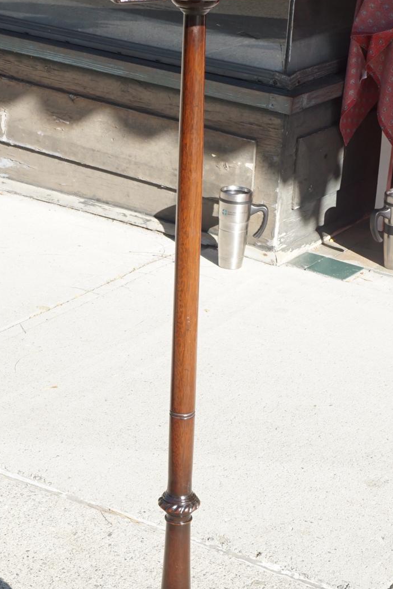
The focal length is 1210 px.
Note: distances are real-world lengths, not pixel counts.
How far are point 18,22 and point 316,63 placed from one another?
1.58 metres

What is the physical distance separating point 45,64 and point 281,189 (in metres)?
1.43

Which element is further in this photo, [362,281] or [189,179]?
[362,281]

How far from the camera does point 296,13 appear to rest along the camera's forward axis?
5547 millimetres

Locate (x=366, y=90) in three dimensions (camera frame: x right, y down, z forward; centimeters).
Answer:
(80, -95, 575)

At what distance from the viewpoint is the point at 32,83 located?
6.19 m

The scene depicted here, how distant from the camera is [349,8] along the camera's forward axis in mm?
5810

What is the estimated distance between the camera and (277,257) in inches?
222

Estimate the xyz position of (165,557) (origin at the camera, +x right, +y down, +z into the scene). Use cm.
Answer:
(-6, 52, 239)

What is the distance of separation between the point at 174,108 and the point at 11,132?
3.37 ft

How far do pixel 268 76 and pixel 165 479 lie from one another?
240cm

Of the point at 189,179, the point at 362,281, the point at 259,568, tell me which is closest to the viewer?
the point at 189,179

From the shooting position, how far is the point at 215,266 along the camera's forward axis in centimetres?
557

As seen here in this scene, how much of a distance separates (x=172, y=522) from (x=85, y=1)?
4258 mm

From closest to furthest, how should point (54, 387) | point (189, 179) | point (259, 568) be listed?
point (189, 179) → point (259, 568) → point (54, 387)

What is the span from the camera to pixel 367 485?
12.3 feet

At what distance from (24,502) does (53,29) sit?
3193 mm

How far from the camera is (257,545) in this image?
341 cm

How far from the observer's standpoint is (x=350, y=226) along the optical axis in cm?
613

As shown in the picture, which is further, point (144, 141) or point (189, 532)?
point (144, 141)

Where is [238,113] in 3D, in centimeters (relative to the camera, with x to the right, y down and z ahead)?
(19, -82, 557)

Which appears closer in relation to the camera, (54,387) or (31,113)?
(54,387)

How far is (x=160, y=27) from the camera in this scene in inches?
234
